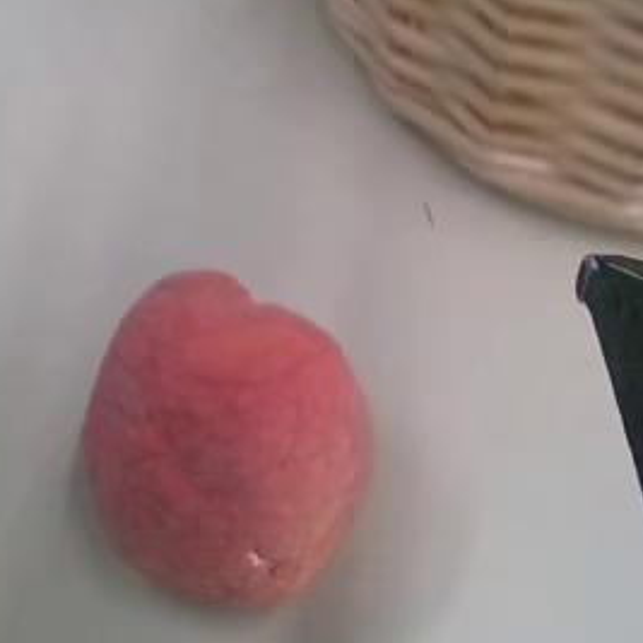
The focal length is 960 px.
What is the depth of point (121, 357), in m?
0.18
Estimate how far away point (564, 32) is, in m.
0.20
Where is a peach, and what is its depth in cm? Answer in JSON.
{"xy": [225, 434], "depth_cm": 16.5}
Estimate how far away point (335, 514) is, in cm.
16.7
